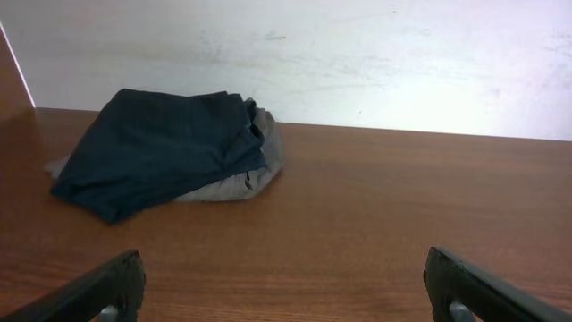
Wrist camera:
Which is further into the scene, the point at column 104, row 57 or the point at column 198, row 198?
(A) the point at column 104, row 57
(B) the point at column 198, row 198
(A)
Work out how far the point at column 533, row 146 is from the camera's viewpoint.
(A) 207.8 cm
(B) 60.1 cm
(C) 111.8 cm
(B)
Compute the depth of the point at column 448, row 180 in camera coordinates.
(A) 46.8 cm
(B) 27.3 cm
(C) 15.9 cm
(A)
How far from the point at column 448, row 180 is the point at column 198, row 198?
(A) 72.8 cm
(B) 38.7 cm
(B)
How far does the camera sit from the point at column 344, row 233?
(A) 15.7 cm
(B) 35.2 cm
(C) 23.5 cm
(B)
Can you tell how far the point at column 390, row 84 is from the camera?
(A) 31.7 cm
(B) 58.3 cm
(B)
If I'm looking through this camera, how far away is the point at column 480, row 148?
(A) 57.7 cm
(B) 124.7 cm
(A)
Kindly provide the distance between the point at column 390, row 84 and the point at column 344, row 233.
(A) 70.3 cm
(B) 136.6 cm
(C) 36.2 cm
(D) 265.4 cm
(C)
